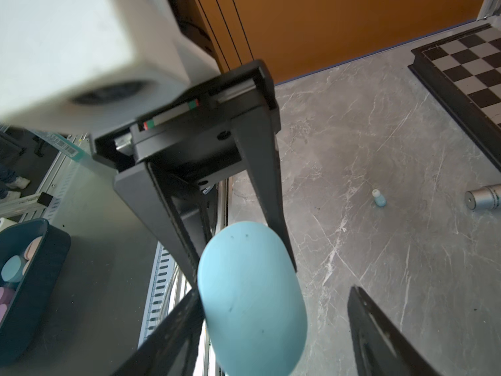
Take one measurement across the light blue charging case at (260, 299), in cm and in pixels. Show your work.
Real size ≈ 4.1 cm
Endpoints: (204, 312), (301, 290)
Size in the image = √((301 - 204)² + (312 - 290)²) = 99 px
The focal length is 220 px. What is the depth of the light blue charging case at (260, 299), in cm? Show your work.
Depth = focal length · real size / size in the image = 220 · 4.1 / 99 = 9.1 cm
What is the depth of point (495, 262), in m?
0.288
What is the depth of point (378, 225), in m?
0.349
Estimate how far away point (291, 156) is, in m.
0.465
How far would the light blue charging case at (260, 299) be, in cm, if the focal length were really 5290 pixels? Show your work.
Depth = focal length · real size / size in the image = 5290 · 4.1 / 99 = 219.1 cm
